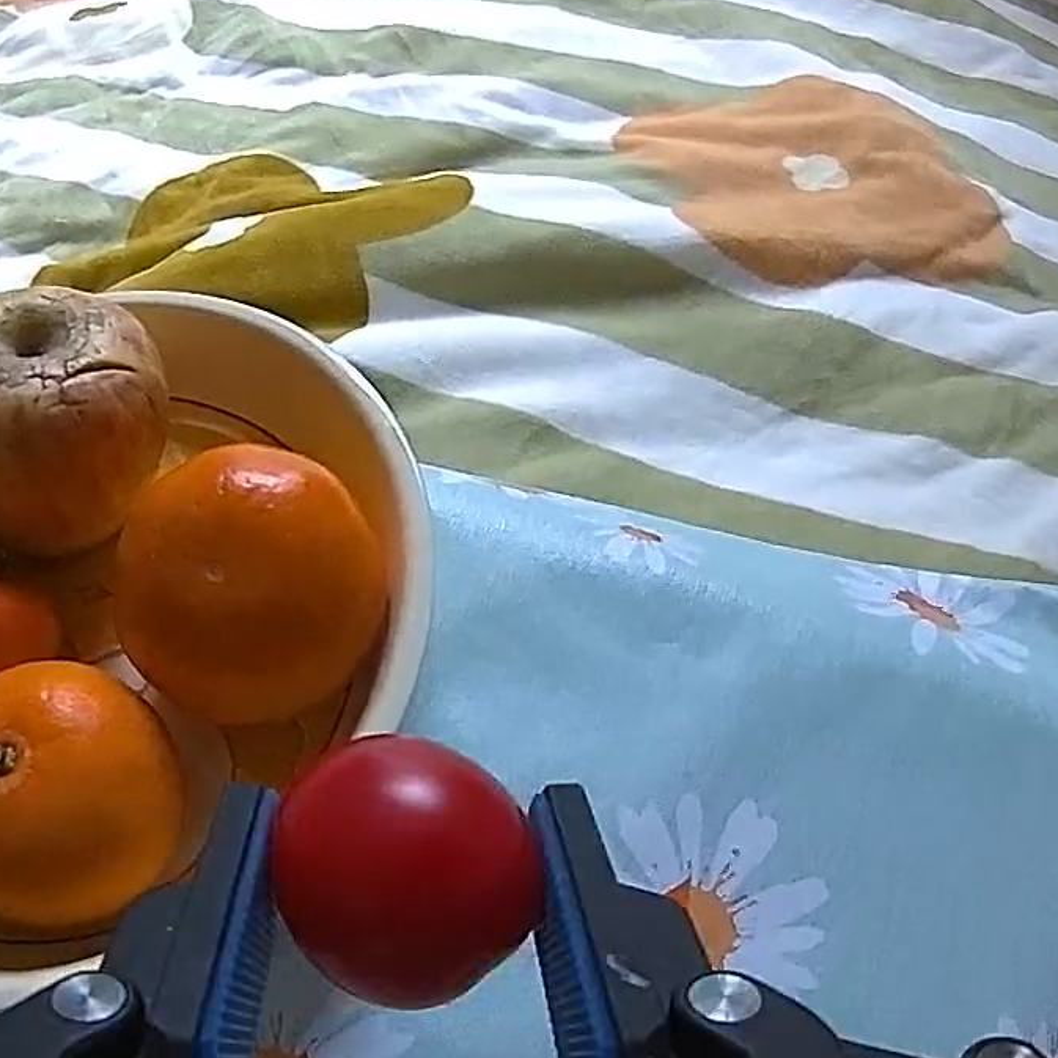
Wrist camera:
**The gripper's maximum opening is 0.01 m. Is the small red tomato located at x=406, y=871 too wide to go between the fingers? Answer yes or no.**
Yes

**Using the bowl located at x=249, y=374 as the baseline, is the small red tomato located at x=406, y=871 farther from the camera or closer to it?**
Closer

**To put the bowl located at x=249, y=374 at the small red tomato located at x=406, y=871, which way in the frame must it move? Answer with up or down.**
Down

